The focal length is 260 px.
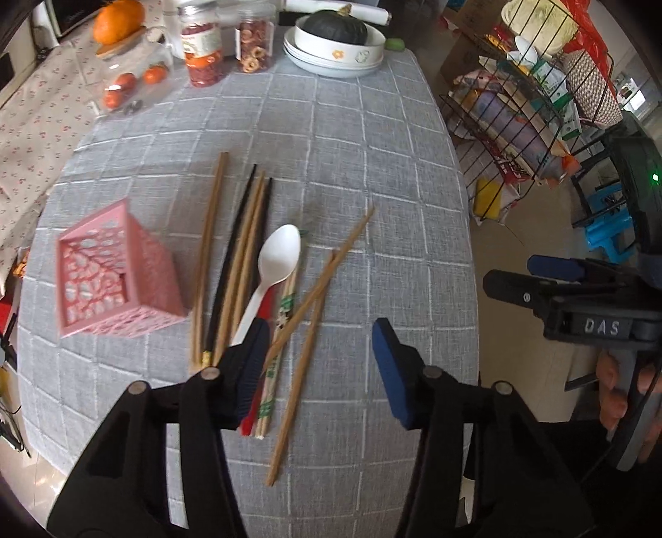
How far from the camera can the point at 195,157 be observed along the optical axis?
10.01 inches

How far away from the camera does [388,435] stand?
198mm

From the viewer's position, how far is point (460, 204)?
29.4 cm

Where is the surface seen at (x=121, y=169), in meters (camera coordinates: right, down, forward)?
(-0.251, -0.115, 0.234)

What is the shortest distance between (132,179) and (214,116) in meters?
0.13

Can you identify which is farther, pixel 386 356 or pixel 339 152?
pixel 339 152

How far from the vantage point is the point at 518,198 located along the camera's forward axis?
0.51 meters

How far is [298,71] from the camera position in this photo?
0.33 m

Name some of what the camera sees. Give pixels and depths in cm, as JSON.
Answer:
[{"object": "pink perforated holder", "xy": [113, 272], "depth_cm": 17.4}, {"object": "white spoon", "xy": [274, 265], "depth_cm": 22.3}, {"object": "grey checked tablecloth", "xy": [355, 137], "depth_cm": 29.7}]

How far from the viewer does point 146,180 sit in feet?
0.77

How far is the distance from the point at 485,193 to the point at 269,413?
0.58m

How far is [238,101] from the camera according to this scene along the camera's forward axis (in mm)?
289

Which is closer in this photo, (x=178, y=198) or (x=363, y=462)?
(x=363, y=462)

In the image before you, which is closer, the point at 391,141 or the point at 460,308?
the point at 460,308

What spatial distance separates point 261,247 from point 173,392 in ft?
0.58

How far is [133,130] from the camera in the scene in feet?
0.83

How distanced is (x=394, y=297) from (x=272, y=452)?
191mm

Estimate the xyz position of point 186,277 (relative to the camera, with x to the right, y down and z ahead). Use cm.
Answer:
(-12.4, 1.5, 21.5)
